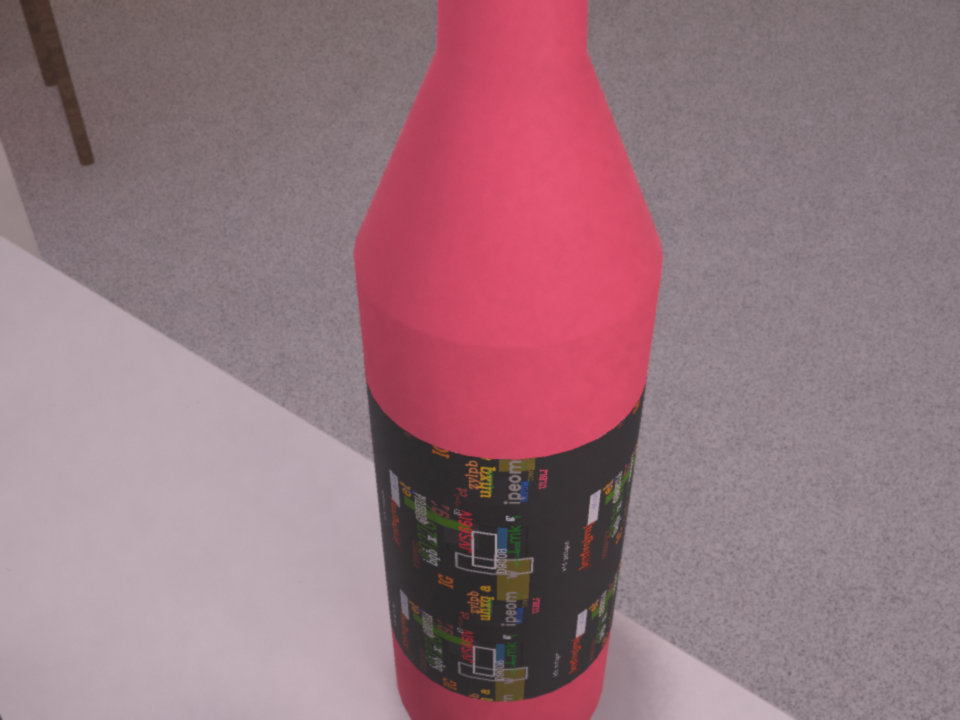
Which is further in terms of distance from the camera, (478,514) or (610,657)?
(610,657)

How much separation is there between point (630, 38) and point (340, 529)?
7.324ft

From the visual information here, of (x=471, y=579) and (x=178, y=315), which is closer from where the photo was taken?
(x=471, y=579)

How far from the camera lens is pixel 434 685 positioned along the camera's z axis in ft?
1.078

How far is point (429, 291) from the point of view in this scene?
0.744 feet

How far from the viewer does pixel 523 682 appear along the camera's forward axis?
0.316 metres

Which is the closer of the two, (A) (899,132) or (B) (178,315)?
(B) (178,315)

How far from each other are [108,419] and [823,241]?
5.159 feet

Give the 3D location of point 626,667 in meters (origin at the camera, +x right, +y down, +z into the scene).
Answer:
(0.053, 0.112, 0.376)

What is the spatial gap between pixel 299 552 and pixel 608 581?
15.5 centimetres

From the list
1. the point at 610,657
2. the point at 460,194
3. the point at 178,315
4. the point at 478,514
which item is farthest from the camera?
the point at 178,315

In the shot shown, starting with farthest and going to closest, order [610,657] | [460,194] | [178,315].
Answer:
[178,315], [610,657], [460,194]

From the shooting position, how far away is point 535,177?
0.215 metres

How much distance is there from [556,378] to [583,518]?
0.181ft

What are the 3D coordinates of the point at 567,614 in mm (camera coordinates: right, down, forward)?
(25, 74, 300)

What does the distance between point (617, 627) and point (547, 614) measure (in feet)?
0.339

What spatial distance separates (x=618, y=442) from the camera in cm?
26.4

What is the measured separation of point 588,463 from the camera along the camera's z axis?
25.9 centimetres

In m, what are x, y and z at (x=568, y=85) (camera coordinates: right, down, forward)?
(0.018, -0.057, 0.213)

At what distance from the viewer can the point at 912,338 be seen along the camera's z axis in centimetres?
162.0

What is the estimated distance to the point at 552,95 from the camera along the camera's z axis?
211 mm

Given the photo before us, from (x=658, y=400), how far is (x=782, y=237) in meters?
0.501

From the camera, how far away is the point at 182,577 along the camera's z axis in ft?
1.334
